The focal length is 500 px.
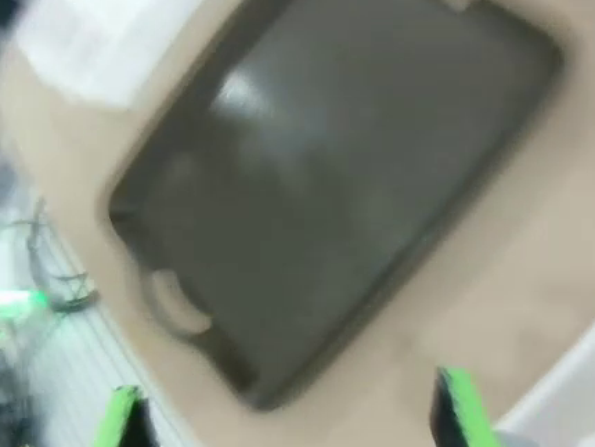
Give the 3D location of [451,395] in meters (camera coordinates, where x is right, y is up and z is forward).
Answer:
(0.040, -0.043, 0.120)

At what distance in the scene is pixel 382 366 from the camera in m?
0.364

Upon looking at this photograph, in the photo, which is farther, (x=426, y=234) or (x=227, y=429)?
(x=227, y=429)

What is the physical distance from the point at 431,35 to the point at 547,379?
0.283 m

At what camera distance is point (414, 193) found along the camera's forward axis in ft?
1.229

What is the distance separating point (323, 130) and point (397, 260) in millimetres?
129

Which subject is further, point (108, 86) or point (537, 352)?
point (108, 86)

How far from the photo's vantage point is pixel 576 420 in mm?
289

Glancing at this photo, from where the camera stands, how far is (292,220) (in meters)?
0.419

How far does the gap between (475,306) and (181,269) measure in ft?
0.885

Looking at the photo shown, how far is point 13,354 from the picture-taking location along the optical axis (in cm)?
77.0

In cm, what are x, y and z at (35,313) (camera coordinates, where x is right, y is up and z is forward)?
(-45.0, -14.6, 76.8)

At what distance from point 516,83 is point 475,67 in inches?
1.42

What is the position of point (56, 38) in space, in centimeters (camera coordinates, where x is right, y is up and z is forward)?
(-32.2, 25.9, 59.4)

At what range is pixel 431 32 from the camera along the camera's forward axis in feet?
1.278

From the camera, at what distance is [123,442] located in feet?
0.366

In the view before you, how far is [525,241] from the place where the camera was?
33.3 cm

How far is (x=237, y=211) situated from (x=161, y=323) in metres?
0.123

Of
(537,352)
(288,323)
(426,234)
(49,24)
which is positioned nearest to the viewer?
(537,352)

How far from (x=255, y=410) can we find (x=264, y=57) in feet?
1.045

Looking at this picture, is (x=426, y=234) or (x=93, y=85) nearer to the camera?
(x=426, y=234)

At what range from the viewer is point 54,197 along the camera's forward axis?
583mm

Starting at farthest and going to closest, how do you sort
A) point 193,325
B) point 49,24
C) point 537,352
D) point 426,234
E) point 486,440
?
point 49,24, point 193,325, point 426,234, point 537,352, point 486,440
